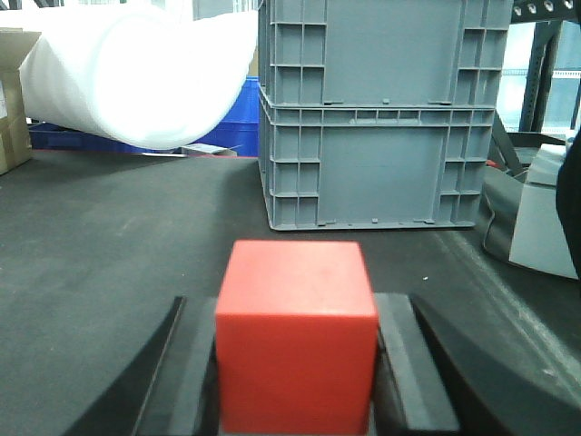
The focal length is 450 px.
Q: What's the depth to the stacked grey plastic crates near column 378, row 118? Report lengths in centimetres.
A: 78.1 cm.
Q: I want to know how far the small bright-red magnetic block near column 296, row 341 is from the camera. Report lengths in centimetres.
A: 9.0 cm.
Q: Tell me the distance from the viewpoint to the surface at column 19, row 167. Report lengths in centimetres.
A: 122.4 cm.
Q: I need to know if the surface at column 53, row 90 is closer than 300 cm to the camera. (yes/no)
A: Yes.
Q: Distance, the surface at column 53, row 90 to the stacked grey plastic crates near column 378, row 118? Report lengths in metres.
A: 0.856 m.
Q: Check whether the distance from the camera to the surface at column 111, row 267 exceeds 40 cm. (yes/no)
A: Yes.
